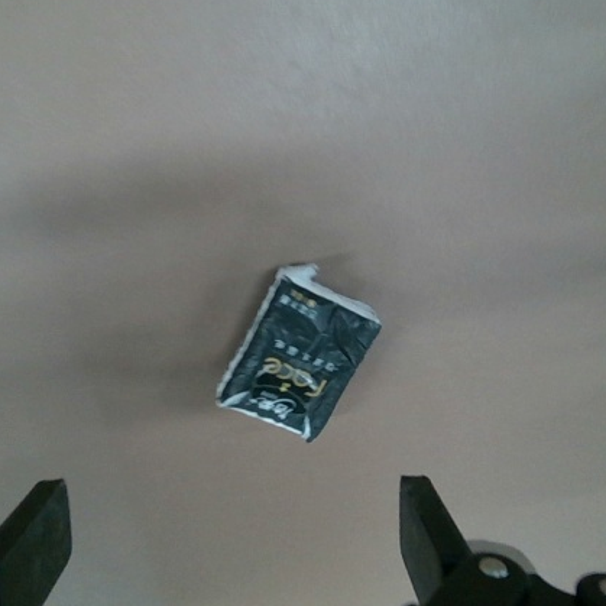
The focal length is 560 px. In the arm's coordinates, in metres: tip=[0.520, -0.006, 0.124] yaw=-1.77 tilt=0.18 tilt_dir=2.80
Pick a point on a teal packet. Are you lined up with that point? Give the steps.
Teal packet: pixel (313, 333)
Going straight down, the gripper lands at: (253, 343)
Offset right in the image ~ 0.029 m
Offset up in the image ~ 0.005 m
Image right, in the arm's axes = (cos(yaw), sin(yaw)) = (cos(-1.77), sin(-1.77)) = (-0.198, -0.980)
Image up, in the arm's axes = (-sin(yaw), cos(yaw)) = (0.980, -0.198)
Move = offset right * image right + offset up * image up = 0.029 * (-0.198, -0.980) + 0.005 * (0.980, -0.198) = (-0.001, -0.029) m
Target = tip + move = (0.520, -0.006) + (-0.001, -0.029) = (0.519, -0.035) m
Length of the move = sqrt((-0.001)**2 + (-0.029)**2) = 0.029 m
Lined up (within 0.02 m)? 0.029 >= 0.02, so no
